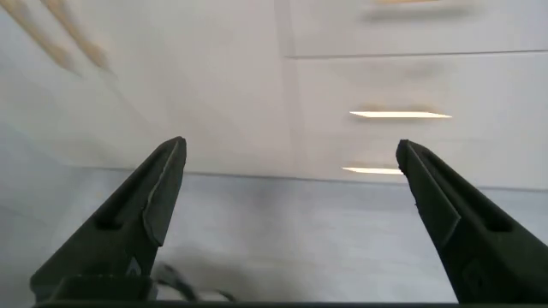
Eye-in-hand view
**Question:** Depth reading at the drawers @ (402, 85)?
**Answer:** around 49.3 centimeters

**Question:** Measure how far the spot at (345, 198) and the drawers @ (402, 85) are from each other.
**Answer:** around 46.7 centimeters

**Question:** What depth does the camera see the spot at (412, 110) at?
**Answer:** around 53.7 centimeters

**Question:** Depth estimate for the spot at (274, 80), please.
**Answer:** around 52.3 centimeters

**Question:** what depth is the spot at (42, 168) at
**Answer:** around 89.5 centimeters

